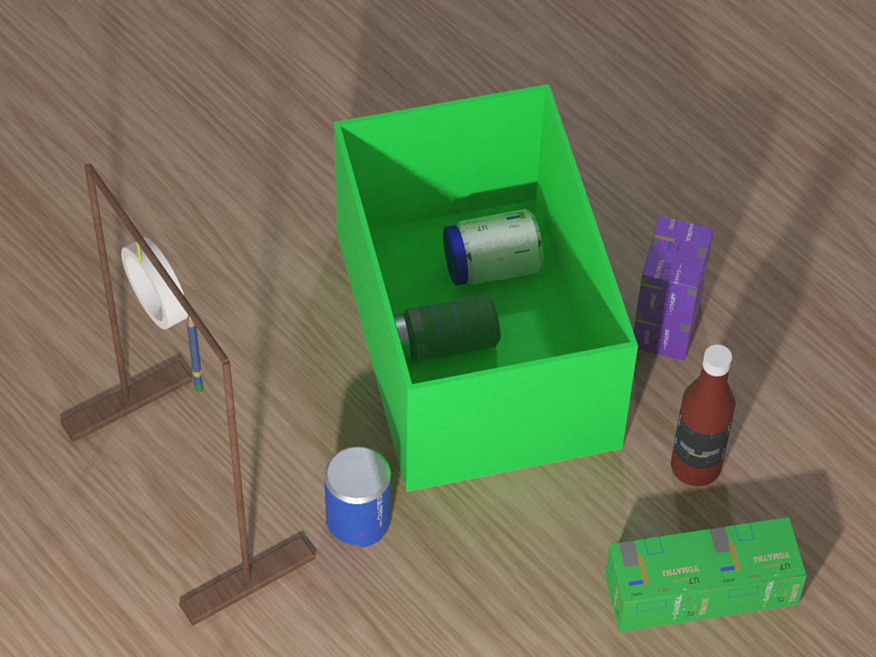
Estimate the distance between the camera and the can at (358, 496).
~9.0 feet
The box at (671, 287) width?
~0.2 feet
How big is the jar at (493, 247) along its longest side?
~0.4 feet
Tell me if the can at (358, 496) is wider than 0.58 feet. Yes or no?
No
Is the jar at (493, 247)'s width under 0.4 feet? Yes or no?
Yes
